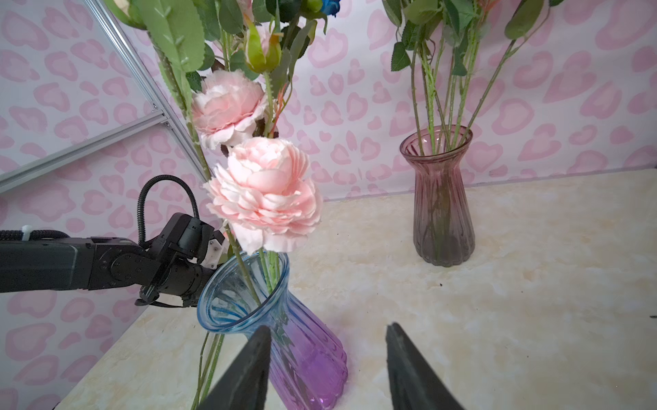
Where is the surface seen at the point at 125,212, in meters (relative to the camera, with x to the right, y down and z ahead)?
(-0.598, 0.018, 0.680)

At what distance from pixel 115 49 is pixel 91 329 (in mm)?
742

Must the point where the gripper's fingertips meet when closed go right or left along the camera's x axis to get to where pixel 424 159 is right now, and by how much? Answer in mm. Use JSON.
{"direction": "right", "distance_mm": 134}

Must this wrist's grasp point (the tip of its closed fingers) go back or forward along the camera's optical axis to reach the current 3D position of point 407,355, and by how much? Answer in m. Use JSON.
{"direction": "back", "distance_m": 0.022}

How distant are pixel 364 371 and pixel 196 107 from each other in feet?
1.207

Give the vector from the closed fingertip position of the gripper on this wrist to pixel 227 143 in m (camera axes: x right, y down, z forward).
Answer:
(-0.079, -0.098, 0.091)

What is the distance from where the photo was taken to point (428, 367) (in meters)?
0.068

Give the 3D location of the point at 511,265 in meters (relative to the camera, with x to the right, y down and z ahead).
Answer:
(0.303, 0.091, 0.376)

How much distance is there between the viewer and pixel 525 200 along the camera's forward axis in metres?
0.468

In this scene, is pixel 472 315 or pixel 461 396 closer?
pixel 461 396

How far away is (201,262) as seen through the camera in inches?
16.46

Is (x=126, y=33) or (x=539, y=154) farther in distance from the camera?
(x=126, y=33)

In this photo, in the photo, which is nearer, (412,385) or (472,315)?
(412,385)

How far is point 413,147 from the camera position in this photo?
373 mm

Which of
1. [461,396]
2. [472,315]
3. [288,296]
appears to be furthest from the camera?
[472,315]

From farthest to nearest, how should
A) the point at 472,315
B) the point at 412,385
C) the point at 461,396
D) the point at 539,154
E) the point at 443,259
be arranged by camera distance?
the point at 539,154, the point at 443,259, the point at 472,315, the point at 461,396, the point at 412,385

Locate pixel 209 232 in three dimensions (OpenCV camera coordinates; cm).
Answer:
(-21.4, 4.5, 41.9)

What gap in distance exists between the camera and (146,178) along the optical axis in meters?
0.735

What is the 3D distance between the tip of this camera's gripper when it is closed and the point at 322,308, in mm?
370

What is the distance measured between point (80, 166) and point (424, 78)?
0.843m

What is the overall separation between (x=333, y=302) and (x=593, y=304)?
0.369 m

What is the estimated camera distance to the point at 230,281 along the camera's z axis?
0.264 metres

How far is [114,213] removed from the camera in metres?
0.658

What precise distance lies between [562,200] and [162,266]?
724 mm

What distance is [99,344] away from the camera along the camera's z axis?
611 mm

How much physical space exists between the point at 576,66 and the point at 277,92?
1.796ft

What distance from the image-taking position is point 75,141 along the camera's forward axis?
1.959ft
